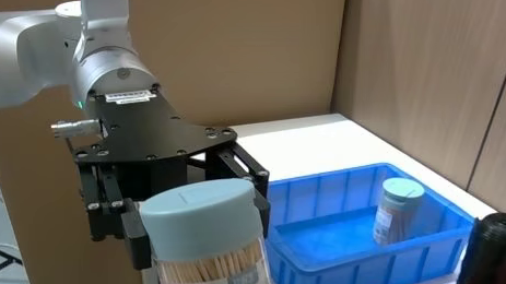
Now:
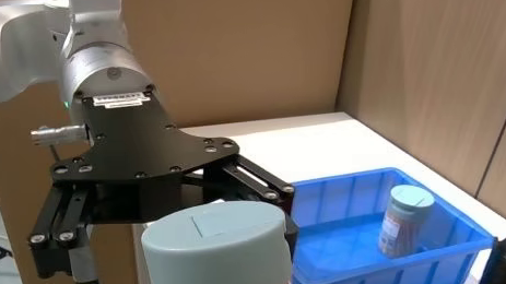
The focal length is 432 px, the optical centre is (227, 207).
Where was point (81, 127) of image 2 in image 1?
[95, 121]
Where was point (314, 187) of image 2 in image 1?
[310, 182]
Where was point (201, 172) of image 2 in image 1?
[203, 157]
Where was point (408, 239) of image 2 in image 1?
[400, 229]
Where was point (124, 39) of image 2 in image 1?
[129, 45]
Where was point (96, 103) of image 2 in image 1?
[108, 100]
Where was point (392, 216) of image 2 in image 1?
[385, 207]
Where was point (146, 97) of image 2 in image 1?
[153, 94]
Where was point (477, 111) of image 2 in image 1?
[464, 108]
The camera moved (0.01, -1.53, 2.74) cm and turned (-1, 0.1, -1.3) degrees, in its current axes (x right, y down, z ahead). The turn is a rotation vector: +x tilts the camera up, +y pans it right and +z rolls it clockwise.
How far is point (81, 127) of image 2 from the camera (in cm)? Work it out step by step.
Match in image 1: (95, 121)
Lens distortion: small
Without the rotation = (95, 121) rotated by (1, -0.1, 1.3) degrees = (96, 110)
Parallax in y = 110 - 127 = -17 px
Pixels from centre = 110 - 207 = -97 px
Depth = (focal length * move down - pixels from centre * move ahead) / parallax = (432 * (-1.53) - (-97) * 2.74) / (-17) = (-660.96 - (-265.78)) / (-17) = -395.18 / (-17) = 23.2 cm
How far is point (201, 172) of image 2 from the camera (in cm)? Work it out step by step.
Match in image 1: (203, 157)
Lens distortion: small
Without the rotation = (203, 157) rotated by (1, -0.1, 1.3) degrees = (203, 149)
Parallax in y = 149 - 172 = -23 px
Pixels from centre = 149 - 207 = -58 px
Depth = (focal length * move down - pixels from centre * move ahead) / parallax = (432 * (-1.53) - (-58) * 2.74) / (-23) = (-660.96 - (-158.92)) / (-23) = -502.04 / (-23) = 21.8 cm
